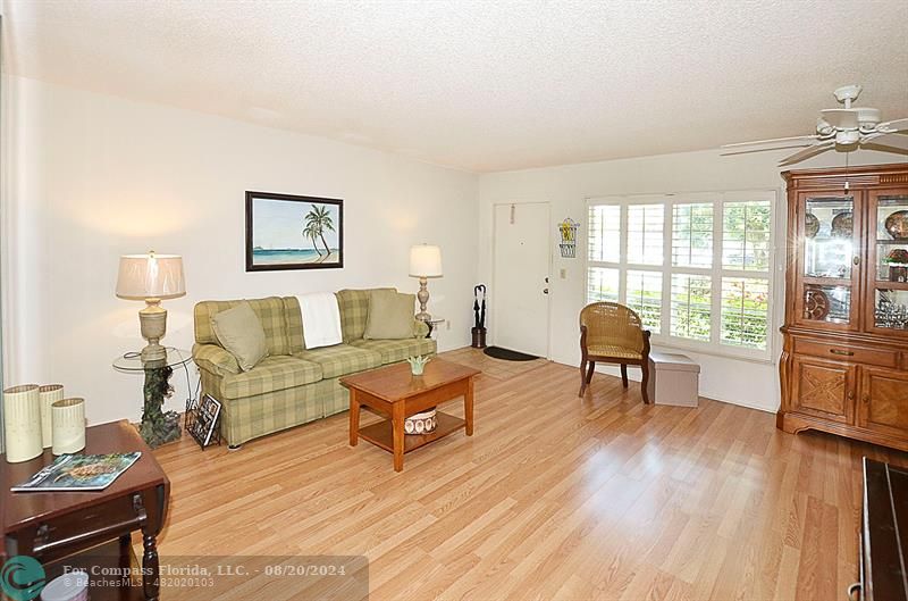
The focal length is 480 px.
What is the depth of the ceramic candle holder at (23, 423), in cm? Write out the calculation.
Opposite edges: (20, 384), (24, 461)
True size ≈ 28.6 cm
Apparent size = √((24 - 20)² + (461 - 384)²) = 77 px
Depth = focal length × true size / apparent size = 480 × 28.6 / 77 = 178.3 cm
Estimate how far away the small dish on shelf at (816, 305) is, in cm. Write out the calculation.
Opposite edges: (816, 287), (816, 320)
True size ≈ 26.6 cm
Apparent size = 320 - 287 = 33 px
Depth = focal length × true size / apparent size = 480 × 26.6 / 33 = 386.9 cm
